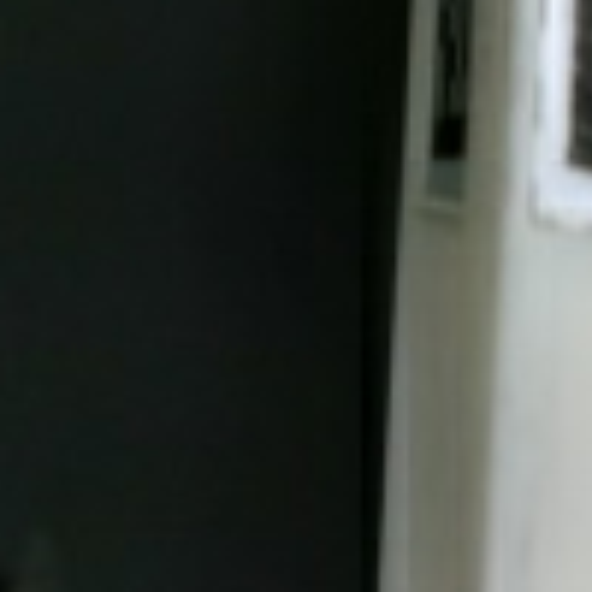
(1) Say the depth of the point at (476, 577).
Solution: 2.9 inches
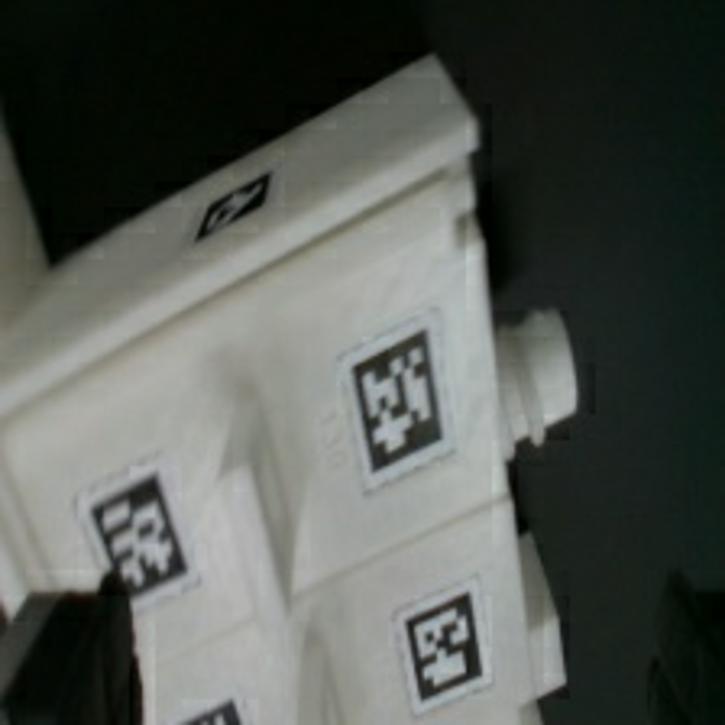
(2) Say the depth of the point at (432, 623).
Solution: 6.0 inches
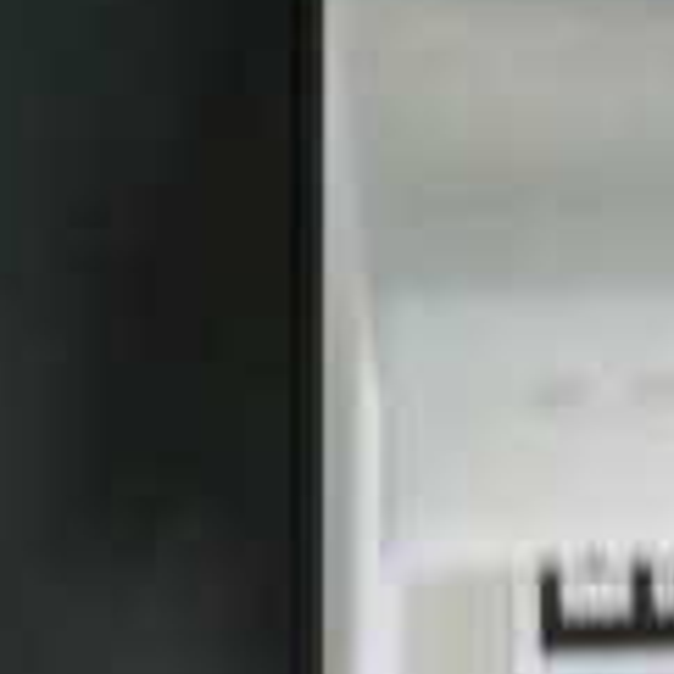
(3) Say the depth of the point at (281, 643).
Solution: 4.7 inches
